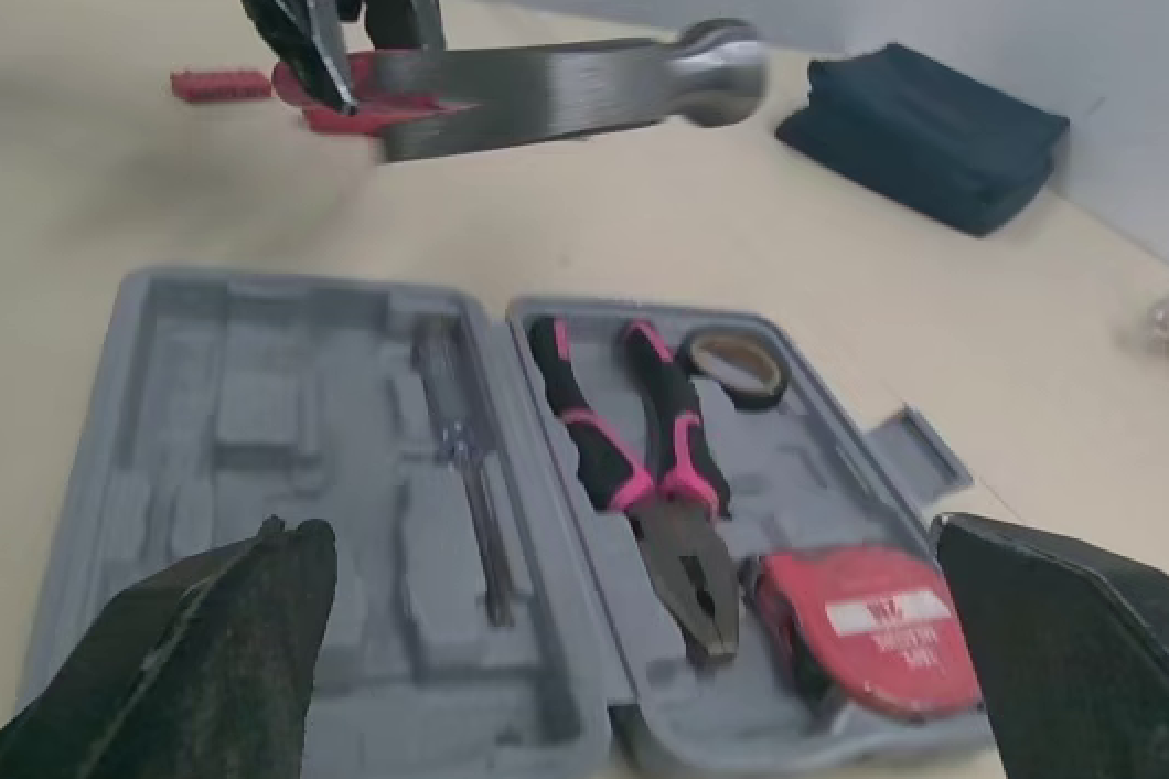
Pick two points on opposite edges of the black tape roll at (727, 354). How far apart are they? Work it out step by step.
True size ≈ 4.4 cm
Endpoints: (695, 331), (782, 395)
Size in the image = √((782 - 695)² + (395 - 331)²) = 108 px
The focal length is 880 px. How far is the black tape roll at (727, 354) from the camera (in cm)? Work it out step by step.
Distance = focal length · true size / size in the image = 880 · 4.4 / 108 = 35.9 cm
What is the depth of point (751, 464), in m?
0.30
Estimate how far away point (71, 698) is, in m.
0.06
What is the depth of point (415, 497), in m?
0.24
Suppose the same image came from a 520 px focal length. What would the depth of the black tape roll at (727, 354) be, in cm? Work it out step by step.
Distance = focal length · true size / size in the image = 520 · 4.4 / 108 = 21.2 cm
